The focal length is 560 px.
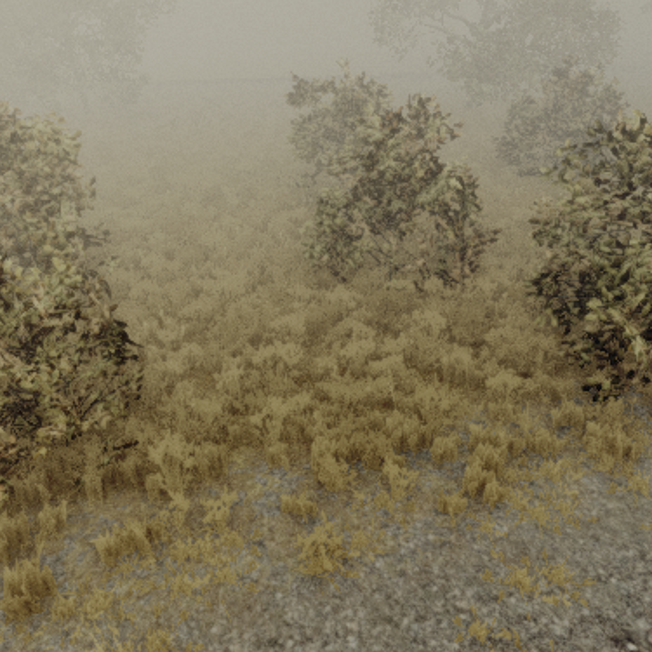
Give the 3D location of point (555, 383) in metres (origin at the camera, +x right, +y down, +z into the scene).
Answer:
(3.11, 0.75, 7.87)

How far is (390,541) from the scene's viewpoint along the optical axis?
18.7 feet

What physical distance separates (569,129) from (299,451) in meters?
13.9

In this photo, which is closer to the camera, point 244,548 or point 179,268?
point 244,548

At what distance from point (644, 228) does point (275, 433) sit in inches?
205

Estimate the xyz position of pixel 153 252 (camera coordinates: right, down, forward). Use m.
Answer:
(-3.60, -1.55, 11.30)

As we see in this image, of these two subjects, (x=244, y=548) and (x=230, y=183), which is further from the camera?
(x=230, y=183)

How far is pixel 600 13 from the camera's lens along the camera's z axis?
990 inches

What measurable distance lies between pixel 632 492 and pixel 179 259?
8967 millimetres

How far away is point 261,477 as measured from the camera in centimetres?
646

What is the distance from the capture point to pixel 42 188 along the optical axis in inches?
338

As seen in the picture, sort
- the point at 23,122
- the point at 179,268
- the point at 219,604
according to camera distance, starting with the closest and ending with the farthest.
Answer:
the point at 219,604
the point at 23,122
the point at 179,268

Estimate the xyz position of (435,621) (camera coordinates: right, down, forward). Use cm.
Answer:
(92, 251, 499)

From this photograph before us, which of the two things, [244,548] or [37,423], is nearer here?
[244,548]

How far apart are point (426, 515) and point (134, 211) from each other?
11433 millimetres

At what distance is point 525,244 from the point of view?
12.5 metres

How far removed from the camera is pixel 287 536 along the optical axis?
5.71 meters

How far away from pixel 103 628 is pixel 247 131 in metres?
21.7

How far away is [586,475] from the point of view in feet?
21.5

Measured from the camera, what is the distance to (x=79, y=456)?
6.24 meters

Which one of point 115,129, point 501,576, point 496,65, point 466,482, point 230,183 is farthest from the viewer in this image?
point 115,129
